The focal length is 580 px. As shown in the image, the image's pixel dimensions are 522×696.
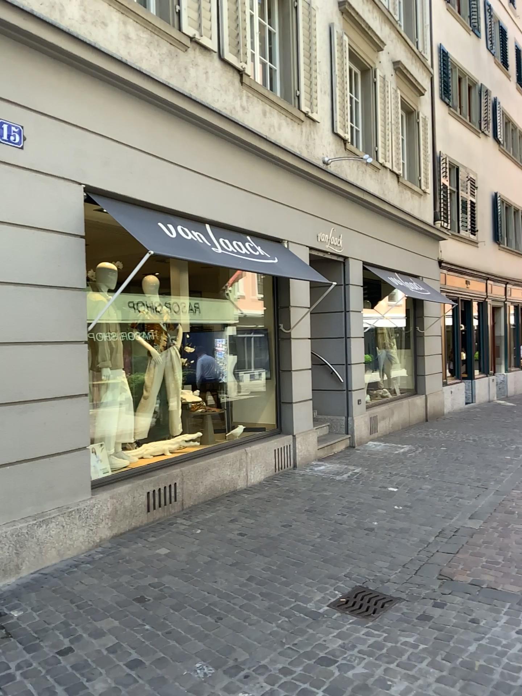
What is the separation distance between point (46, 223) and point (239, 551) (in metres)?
2.80

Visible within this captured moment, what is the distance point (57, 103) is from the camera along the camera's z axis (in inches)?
167

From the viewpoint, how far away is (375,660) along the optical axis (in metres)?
2.92

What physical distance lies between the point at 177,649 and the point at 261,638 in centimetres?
45

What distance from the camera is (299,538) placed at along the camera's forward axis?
4656 millimetres

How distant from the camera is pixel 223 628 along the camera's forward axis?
3.26 metres

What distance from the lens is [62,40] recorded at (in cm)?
412

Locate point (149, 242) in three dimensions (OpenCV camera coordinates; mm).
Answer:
(-940, -869, 4844)

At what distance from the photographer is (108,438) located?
4.80 metres

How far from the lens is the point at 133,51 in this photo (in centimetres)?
463

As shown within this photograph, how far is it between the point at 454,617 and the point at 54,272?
3463 millimetres

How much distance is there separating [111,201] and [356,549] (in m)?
3.32

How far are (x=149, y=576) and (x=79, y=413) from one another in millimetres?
1296

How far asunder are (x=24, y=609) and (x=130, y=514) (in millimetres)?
1421

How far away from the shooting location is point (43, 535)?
13.3 ft

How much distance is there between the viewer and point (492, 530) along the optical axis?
4770 millimetres

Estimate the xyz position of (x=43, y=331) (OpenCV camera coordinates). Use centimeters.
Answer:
(-156, -10, 413)

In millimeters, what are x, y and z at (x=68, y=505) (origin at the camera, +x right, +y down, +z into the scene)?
(-1435, 1181, 4285)
